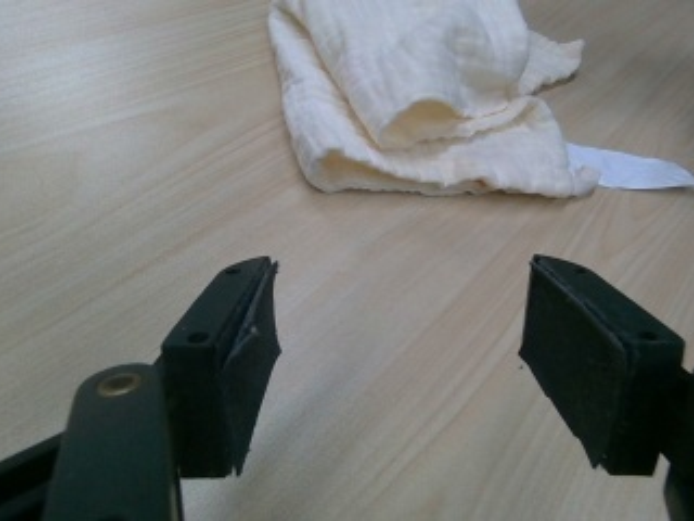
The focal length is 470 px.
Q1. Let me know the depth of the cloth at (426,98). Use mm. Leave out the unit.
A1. 201

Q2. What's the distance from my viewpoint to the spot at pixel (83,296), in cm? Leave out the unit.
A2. 15.8

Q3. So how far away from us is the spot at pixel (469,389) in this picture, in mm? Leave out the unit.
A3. 166

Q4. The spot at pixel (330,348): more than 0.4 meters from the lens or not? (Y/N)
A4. N

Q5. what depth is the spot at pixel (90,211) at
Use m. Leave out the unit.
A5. 0.177

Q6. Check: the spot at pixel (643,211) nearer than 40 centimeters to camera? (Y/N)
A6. Y

